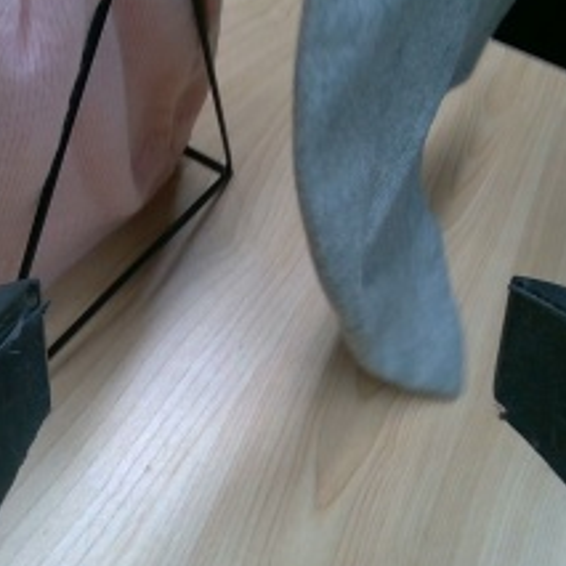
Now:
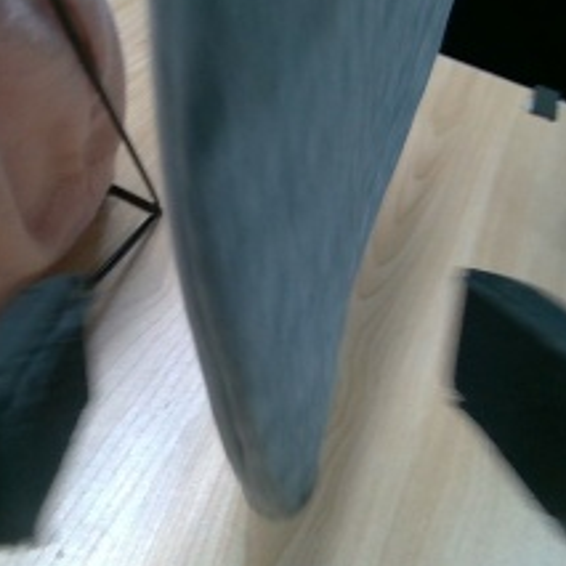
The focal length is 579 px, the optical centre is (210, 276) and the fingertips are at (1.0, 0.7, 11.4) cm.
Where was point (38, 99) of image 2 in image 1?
[158, 47]
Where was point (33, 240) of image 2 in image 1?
[133, 182]
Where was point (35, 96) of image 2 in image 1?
[157, 44]
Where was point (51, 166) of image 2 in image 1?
[147, 117]
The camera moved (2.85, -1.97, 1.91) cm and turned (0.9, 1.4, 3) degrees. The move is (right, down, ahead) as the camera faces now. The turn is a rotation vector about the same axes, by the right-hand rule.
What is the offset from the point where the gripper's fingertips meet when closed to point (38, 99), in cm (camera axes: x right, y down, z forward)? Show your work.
Match in image 1: (158, 47)
Lens distortion: small
Without the rotation = (158, 47) rotated by (-0.9, -1.4, -3) degrees = (132, 60)
Parallax in x = 132 − 38 = 94 px
Pixels from centre = 132 − 210 = -78 px
Depth = (focal length × move right − pixels from centre × move ahead) ÷ parallax = (579 × 2.85 − (-78) × 1.91) ÷ 94 = (1650.15 − (-148.98)) ÷ 94 = 1799.13 ÷ 94 = 19.1 cm
Right of the camera = (x − centre x) × depth ÷ focal length = (38 − 210) × 19.1 ÷ 579 = -5.7 cm
Down from the camera = (y − centre y) × depth ÷ focal length = (99 − 276) × 19.1 ÷ 579 = -5.8 cm
Offset = (right, down, depth) − fingertips = (-5.7, -5.8, 19.1) − (1.0, 0.7, 11.4) = (-6.7, -6.5, 7.7) cm
Between the fingers? no
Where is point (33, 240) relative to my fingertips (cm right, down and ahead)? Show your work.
Match in image 1: (133, 182)
Lens distortion: small
Without the rotation = (133, 182) rotated by (-0.9, -1.4, -3) degrees = (114, 196)
Parallax in x = 114 − 33 = 81 px
Pixels from centre = 114 − 210 = -96 px
Depth = (focal length × move right − pixels from centre × move ahead) ÷ parallax = (579 × 2.85 − (-96) × 1.91) ÷ 81 = (1650.15 − (-183.36)) ÷ 81 = 1833.51 ÷ 81 = 22.6 cm
Right of the camera = (x − centre x) × depth ÷ focal length = (33 − 210) × 22.6 ÷ 579 = -6.9 cm
Down from the camera = (y − centre y) × depth ÷ focal length = (240 − 276) × 22.6 ÷ 579 = -1.4 cm
Offset = (right, down, depth) − fingertips = (-6.9, -1.4, 22.6) − (1.0, 0.7, 11.4) = (-7.9, -2.1, 11.2) cm
Between the fingers? no
